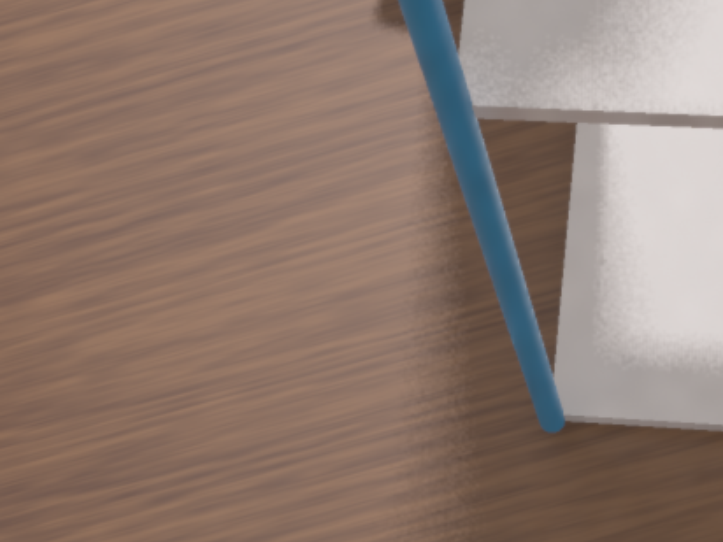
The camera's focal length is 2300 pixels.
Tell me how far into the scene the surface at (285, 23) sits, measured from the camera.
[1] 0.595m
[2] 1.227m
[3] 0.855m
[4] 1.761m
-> 3
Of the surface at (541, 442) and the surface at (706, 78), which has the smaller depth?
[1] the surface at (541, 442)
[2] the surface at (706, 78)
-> 2
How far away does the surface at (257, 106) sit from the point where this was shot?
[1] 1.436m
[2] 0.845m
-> 2
